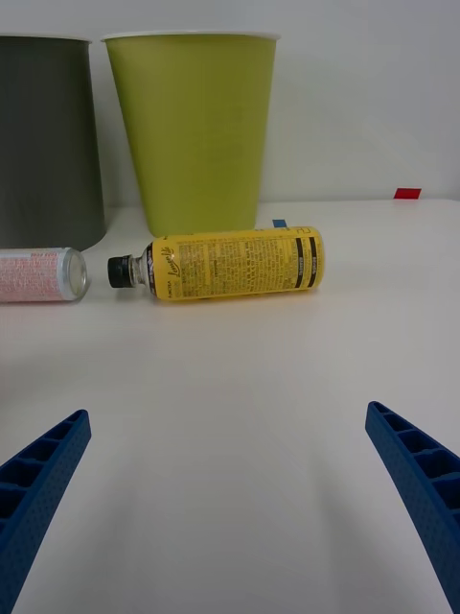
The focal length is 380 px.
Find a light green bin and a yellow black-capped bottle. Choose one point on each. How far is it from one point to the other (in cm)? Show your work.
Light green bin: pixel (195, 130), depth ≈ 41.0 cm
Yellow black-capped bottle: pixel (221, 262), depth ≈ 34.4 cm
Gap in the image plane ≈ 15.5 cm
Depth gap = 41.0 − 34.4 = 6.6 cm
Straight-line distance = √(gap in the image plane² + depth gap²) = √(15.5² + 6.6²) = 16.8 cm
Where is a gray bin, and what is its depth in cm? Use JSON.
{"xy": [47, 145], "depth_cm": 39.6}
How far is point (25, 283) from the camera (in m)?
0.352
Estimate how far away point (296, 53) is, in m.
0.511
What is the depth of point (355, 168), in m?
0.611
